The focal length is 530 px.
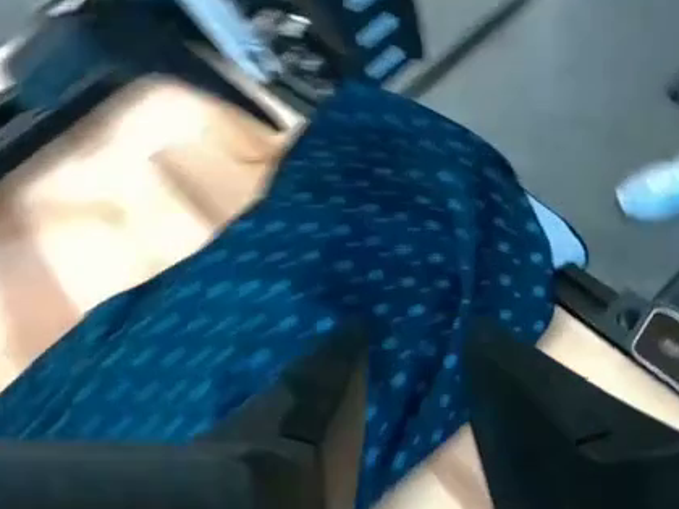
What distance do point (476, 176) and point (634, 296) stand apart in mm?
92

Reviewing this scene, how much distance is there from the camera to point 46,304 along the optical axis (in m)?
0.335

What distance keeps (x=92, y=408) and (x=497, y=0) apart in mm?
1670

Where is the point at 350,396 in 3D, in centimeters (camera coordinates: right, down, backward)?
(0.2, 2.0, -7.3)

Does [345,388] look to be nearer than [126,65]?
Yes

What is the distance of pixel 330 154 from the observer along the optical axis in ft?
0.910

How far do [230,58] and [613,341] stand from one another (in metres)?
0.313

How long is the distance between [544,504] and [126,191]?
1.161 feet

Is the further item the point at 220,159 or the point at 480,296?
the point at 220,159

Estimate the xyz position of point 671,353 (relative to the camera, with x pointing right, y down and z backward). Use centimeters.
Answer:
(12.3, 3.7, -18.6)

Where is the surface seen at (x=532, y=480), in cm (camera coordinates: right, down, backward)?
(2.6, 3.1, -6.9)

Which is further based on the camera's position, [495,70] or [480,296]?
[495,70]

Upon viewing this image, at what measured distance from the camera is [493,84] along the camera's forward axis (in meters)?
1.396

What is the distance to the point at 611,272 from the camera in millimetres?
1065

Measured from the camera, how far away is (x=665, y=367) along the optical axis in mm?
195

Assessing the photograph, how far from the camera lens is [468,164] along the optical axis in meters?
0.262

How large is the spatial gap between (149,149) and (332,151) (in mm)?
169

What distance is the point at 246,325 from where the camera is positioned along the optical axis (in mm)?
248

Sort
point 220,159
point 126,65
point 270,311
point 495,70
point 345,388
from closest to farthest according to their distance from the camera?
point 345,388 < point 126,65 < point 270,311 < point 220,159 < point 495,70

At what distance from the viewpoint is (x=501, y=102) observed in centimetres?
135.6

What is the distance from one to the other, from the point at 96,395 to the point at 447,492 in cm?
16.5

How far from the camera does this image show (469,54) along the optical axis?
1.474 m

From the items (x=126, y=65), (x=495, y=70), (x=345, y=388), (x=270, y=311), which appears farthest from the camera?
(x=495, y=70)
